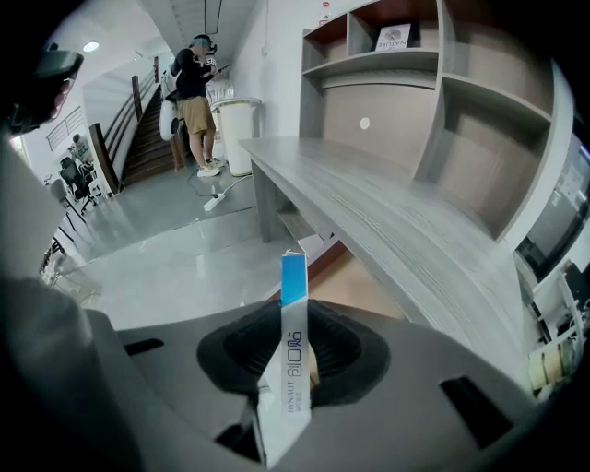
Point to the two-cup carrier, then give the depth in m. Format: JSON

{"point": null, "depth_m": null}

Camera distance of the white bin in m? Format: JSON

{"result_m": 1.144}

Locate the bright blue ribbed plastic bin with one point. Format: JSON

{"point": null}

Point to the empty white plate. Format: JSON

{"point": null}

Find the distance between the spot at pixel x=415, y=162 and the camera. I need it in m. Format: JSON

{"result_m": 0.332}

